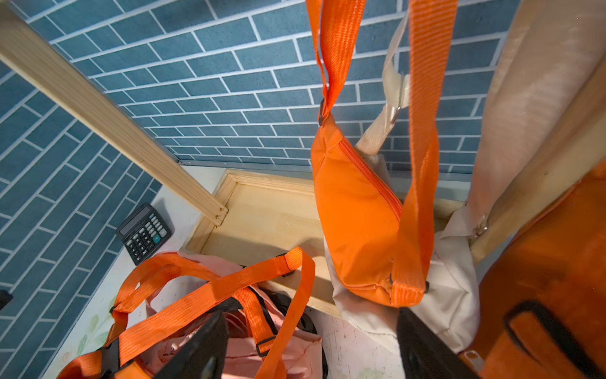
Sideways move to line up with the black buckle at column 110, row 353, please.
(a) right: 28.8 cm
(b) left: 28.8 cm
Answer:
b
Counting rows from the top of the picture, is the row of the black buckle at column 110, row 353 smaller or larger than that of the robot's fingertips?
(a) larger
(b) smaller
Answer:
a
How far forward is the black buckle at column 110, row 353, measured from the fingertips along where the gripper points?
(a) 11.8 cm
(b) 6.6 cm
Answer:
a
